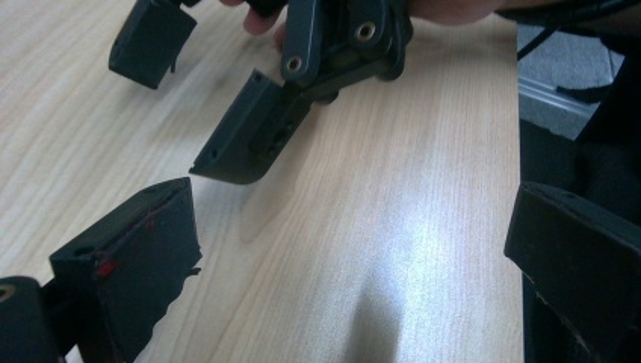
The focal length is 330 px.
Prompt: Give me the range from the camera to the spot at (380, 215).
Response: 158 millimetres.

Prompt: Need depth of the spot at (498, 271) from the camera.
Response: 150 millimetres.

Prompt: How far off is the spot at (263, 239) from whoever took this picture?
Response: 145 millimetres.

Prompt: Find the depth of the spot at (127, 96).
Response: 176 millimetres.

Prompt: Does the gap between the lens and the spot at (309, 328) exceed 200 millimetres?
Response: No.

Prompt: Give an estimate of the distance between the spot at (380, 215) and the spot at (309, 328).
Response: 61 millimetres.

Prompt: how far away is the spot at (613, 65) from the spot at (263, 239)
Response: 1502 millimetres.

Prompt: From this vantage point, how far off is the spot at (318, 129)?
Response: 179 millimetres.

